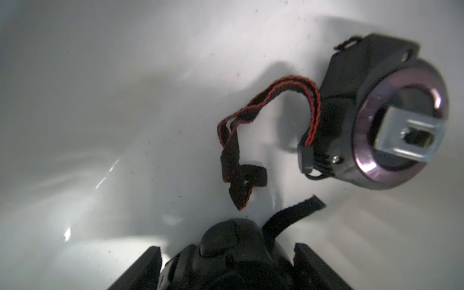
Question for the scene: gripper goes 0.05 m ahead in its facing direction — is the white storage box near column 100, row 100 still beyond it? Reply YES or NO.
NO
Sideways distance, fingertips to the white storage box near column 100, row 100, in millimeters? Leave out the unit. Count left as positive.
67
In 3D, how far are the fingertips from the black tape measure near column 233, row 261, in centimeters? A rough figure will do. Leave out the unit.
2
